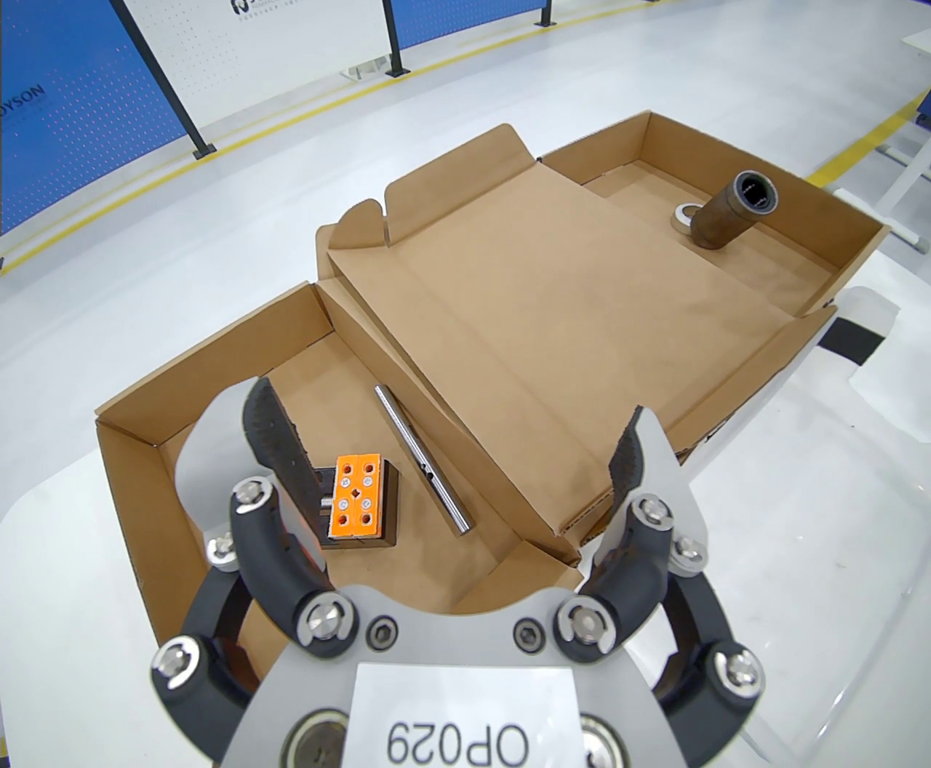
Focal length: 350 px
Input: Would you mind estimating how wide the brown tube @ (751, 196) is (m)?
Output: 0.048 meters
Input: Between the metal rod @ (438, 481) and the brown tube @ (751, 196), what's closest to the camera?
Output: the metal rod
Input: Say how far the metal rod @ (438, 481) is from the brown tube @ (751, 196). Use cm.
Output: 44.3 centimeters
